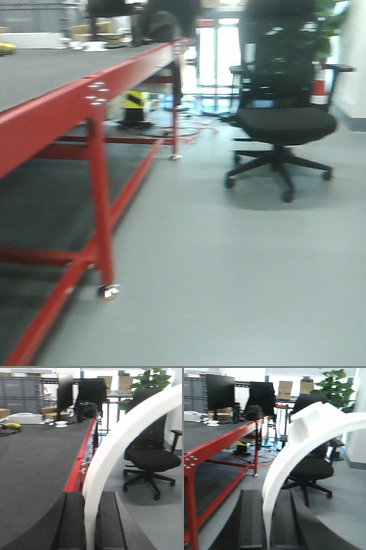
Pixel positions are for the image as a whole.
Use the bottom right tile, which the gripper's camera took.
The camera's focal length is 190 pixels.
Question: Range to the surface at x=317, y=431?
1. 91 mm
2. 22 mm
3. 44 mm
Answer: 1

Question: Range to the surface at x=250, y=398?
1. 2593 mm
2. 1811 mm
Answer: 1

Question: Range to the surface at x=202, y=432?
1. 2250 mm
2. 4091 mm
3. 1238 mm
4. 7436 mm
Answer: 3

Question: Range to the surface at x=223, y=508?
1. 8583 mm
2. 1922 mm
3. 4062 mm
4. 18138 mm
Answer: 2

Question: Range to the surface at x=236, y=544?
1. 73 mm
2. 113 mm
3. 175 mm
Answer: 1

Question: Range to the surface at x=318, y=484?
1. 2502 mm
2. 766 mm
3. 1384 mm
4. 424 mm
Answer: 1

